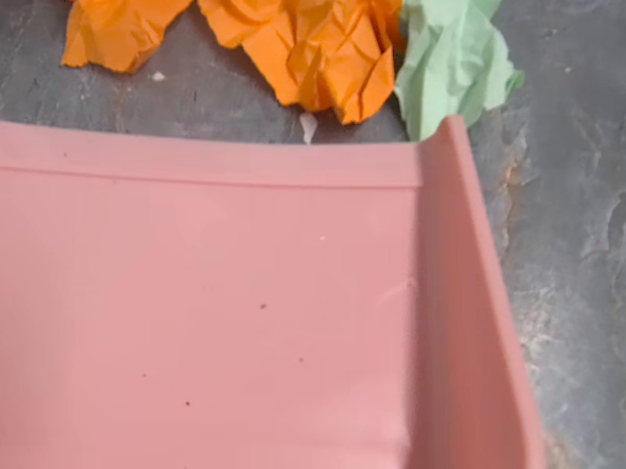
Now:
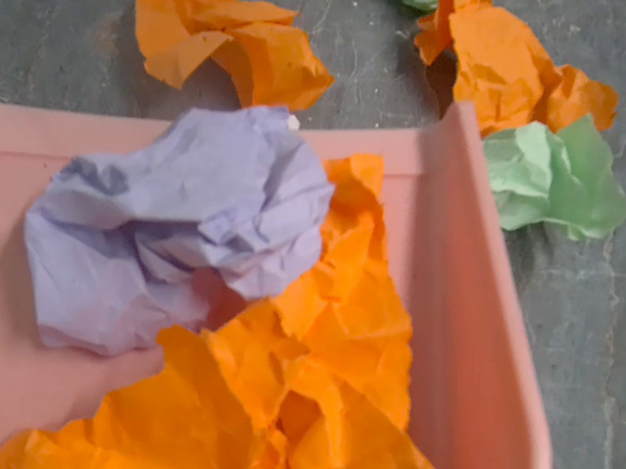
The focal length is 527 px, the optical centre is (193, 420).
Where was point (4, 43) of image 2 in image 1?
out of view
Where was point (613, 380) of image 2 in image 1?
out of view
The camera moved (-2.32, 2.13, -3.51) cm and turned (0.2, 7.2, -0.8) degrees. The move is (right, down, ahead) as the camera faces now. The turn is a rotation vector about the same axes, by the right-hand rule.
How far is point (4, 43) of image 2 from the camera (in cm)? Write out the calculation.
Same point in image 1: out of view, so can't triangulate
Estimated depth ≈ 20.9 cm
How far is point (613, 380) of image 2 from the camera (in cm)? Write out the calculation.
Same point in image 1: out of view, so can't triangulate
Estimated depth ≈ 20.3 cm
